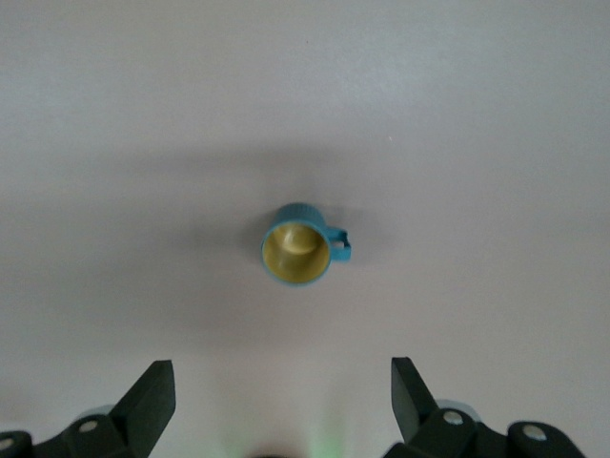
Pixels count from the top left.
In camera coordinates, point (257, 212) has a depth of 50.9 centimetres.
The camera sees point (222, 354) at a depth of 58.5 centimetres.
Point (312, 343) and point (222, 354) are 14.4 centimetres apart.
The distance between the lens and point (322, 301) is 54.9 centimetres.
In this photo, of point (321, 294) and point (269, 101), the one closer to the camera is point (269, 101).
Between point (322, 301) and point (269, 101), the distance is 29.0 centimetres.
The distance between the lens and point (312, 343) is 57.2 centimetres.
